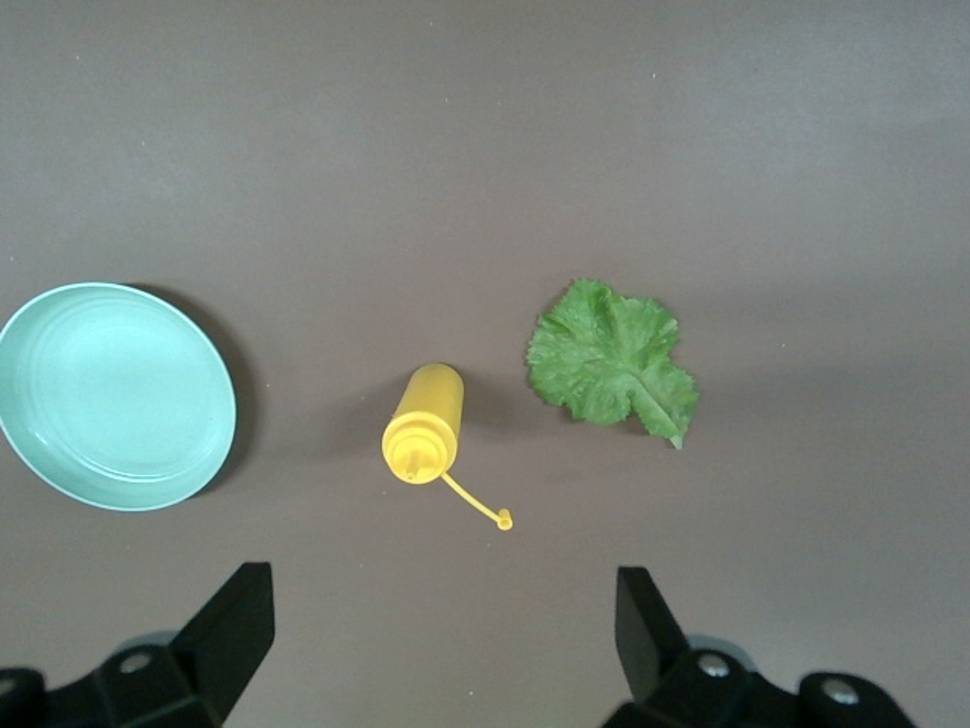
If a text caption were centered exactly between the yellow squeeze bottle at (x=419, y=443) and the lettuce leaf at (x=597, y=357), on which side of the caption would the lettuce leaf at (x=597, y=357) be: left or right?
Right.
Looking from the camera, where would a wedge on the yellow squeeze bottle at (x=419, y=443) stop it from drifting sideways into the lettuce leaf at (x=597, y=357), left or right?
Right.
